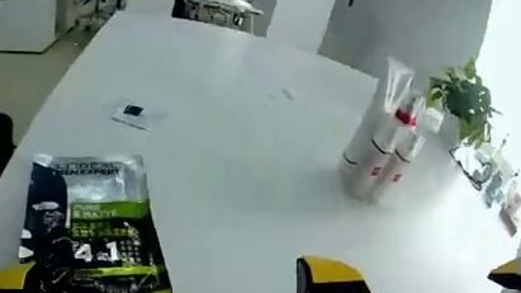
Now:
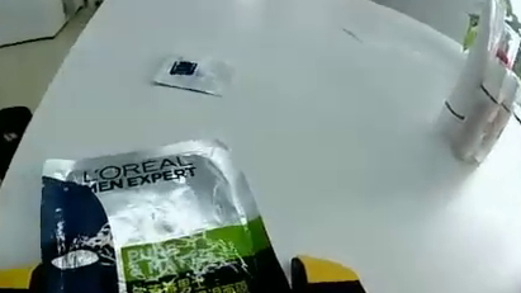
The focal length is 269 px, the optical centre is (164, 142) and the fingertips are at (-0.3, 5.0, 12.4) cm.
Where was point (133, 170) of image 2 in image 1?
[85, 166]
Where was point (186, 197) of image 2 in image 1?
[111, 184]
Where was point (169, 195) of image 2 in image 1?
[102, 182]
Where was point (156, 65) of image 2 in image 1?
[116, 105]
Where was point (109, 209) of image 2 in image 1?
[68, 184]
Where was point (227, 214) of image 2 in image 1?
[130, 195]
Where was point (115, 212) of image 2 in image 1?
[71, 185]
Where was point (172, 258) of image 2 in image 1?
[96, 211]
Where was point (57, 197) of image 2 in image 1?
[41, 174]
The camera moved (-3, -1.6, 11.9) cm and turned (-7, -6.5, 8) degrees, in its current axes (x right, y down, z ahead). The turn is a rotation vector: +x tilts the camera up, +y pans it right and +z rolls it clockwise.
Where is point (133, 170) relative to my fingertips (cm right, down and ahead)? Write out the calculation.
Match in image 1: (85, 166)
Lens distortion: too large to triangulate
Depth ≈ 16.0 cm
Right of the camera = (x - centre x) × depth / focal length = (133 - 164) × 16.0 / 269 = -1.8 cm
Down from the camera = (y - centre y) × depth / focal length = (170 - 142) × 16.0 / 269 = 1.7 cm
From the fingertips = (right, down, depth) - fingertips = (-1.8, 1.7, 16.0) - (-0.3, 5.0, 12.4) = (-1.5, -3.3, 3.6) cm
If I closed now, would that point be between the fingertips? no
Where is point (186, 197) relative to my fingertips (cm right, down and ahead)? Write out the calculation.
Match in image 1: (111, 184)
Lens distortion: small
With the camera's turn undone = (111, 184) rotated by (7, 6.5, -8) degrees = (146, 155)
Parallax in y = 155 - 197 = -42 px
Pixels from centre = 155 - 142 = 13 px
Depth = (focal length × move down - pixels from centre × move ahead) / parallax = (269 × (-1.6) - 13 × 11.9) / (-42) = (-430.4 - 154.7) / (-42) = -585.1 / (-42) = 13.9 cm
Right of the camera = (x - centre x) × depth / focal length = (186 - 164) × 13.9 / 269 = 1.1 cm
Down from the camera = (y - centre y) × depth / focal length = (197 - 142) × 13.9 / 269 = 2.8 cm
From the fingertips = (right, down, depth) - fingertips = (1.1, 2.8, 13.9) - (-0.3, 5.0, 12.4) = (1.4, -2.2, 1.5) cm
If I closed now, would that point be between the fingertips? no
